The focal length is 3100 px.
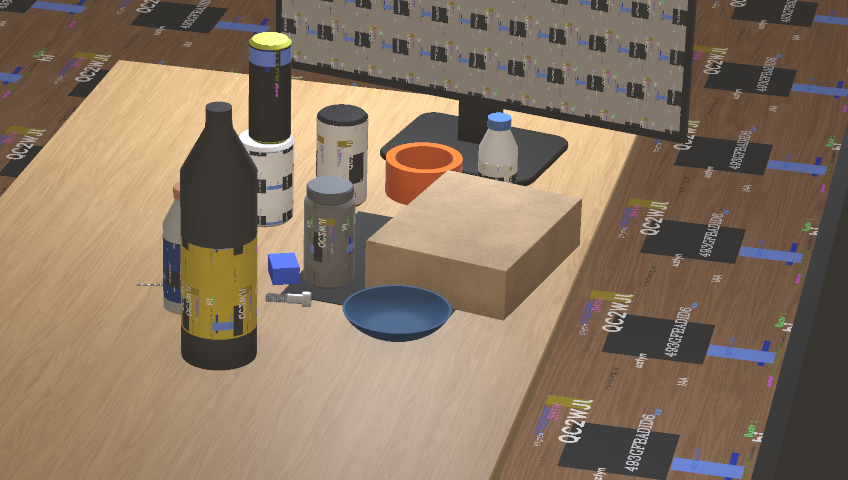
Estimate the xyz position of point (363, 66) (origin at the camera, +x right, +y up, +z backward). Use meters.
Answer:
(-0.082, 0.234, -4.181)

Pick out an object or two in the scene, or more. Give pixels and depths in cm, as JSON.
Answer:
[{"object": "bowl", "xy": [397, 312], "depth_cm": 370.8}, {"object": "jar", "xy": [329, 232], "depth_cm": 373.1}]

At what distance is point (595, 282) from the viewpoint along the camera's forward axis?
17.628ft

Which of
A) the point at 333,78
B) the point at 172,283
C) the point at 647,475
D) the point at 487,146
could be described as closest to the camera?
the point at 172,283

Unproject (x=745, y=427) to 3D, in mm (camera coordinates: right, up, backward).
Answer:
(509, -297, -4910)

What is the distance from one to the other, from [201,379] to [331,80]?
267.1cm

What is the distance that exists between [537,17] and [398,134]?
10.86 inches

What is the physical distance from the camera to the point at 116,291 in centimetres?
375.3

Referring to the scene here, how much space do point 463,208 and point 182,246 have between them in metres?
0.446

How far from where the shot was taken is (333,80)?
617.9 cm

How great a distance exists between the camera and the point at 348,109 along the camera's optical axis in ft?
13.035

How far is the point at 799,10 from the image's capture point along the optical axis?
660.8 centimetres

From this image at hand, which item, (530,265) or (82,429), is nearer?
(82,429)

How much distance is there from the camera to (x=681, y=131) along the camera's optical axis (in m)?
4.023

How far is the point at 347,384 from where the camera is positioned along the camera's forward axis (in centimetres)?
355.1

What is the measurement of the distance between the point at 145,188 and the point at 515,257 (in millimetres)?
575

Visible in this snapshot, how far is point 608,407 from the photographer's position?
495.8cm

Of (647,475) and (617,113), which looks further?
(647,475)
